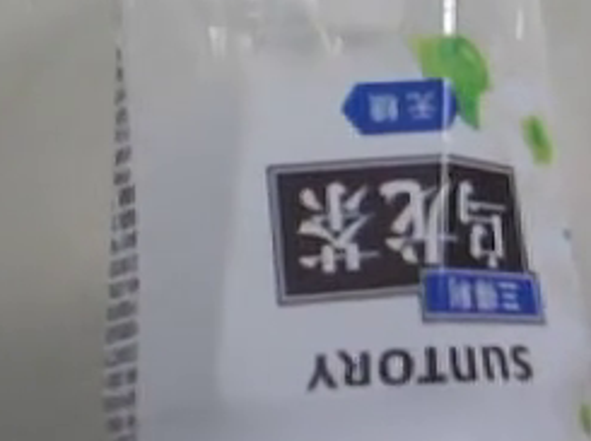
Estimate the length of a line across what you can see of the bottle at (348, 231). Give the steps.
True size ≈ 5.6 cm
Edges: (112, 242), (565, 221)
Size in pixels = √((565 − 112)² + (242 − 221)²) = 453 px
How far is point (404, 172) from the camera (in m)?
0.13
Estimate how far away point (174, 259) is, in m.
0.14
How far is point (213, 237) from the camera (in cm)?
13.6
